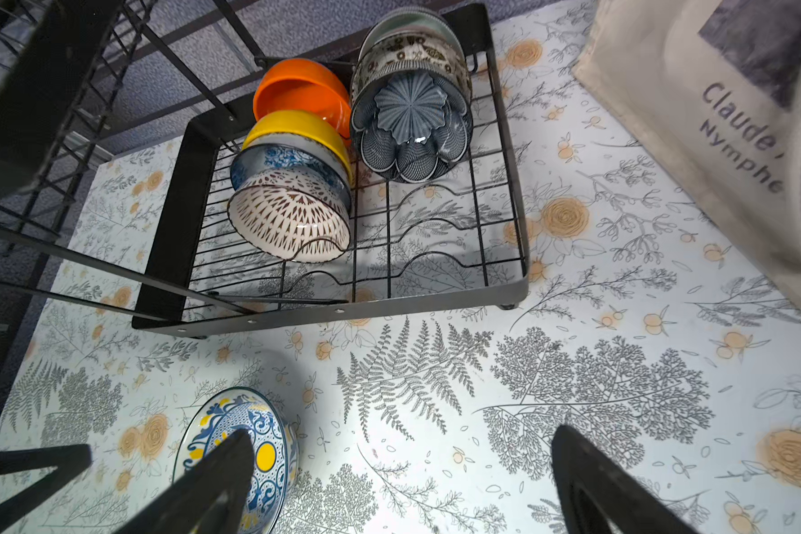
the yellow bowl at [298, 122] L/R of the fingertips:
left
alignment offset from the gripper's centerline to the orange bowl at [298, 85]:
left: 11cm / up: 11cm
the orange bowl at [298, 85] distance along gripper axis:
31cm
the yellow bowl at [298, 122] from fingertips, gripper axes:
left: 10cm / up: 8cm / forward: 25cm
